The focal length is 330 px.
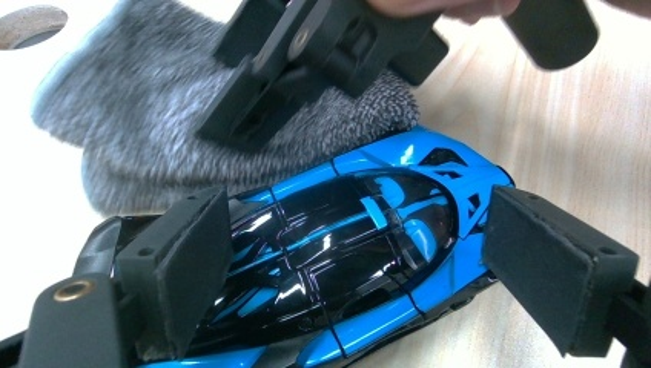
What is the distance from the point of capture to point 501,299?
12.2 centimetres

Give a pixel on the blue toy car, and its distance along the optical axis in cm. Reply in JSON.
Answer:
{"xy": [338, 253], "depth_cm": 8.9}

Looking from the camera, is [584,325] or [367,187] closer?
[584,325]

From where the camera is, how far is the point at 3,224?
14.0cm

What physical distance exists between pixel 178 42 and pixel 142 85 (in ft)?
0.096

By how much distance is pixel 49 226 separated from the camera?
0.456 feet

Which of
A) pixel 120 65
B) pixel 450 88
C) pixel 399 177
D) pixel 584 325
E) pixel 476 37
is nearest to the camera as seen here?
pixel 584 325

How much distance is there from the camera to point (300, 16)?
8.8 centimetres

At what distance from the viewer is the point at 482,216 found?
4.02 inches

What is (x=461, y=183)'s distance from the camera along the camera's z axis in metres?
0.107

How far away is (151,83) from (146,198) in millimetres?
50

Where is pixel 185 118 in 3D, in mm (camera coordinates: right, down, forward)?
(-54, -25, 126)

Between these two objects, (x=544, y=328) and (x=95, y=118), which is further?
(x=95, y=118)

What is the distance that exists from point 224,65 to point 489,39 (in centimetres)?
15.9

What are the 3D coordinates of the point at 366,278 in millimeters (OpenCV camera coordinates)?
(11, 25, 88)

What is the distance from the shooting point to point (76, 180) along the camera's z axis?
15.1cm

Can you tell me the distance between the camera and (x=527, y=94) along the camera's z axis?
0.177 meters

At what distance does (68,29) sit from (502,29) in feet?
0.908
